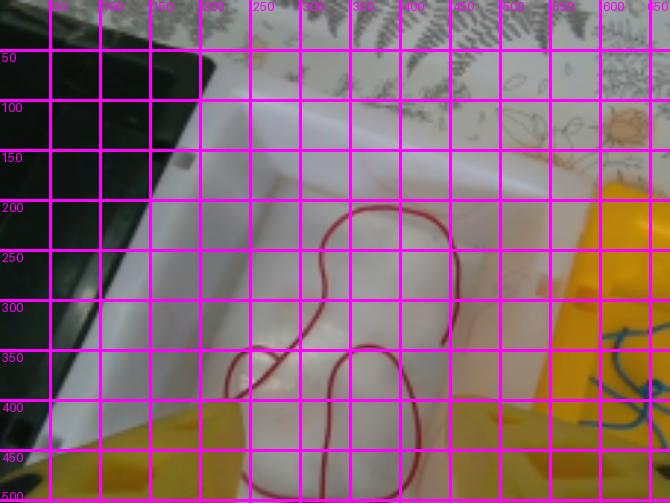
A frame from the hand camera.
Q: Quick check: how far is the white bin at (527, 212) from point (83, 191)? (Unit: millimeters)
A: 199 mm
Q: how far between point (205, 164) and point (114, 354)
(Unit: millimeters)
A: 61 mm
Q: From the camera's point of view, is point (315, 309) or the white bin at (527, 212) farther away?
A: point (315, 309)
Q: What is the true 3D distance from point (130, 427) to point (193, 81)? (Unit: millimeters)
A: 113 mm
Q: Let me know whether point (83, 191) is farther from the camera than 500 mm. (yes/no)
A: no
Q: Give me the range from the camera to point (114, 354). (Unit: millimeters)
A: 133 mm
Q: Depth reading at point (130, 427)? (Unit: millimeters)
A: 153 mm
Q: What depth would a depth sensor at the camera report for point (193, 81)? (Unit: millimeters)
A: 147 mm
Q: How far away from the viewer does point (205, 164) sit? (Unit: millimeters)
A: 143 mm
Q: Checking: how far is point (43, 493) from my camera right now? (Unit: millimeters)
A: 63 mm
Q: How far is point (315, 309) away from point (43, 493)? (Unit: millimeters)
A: 147 mm
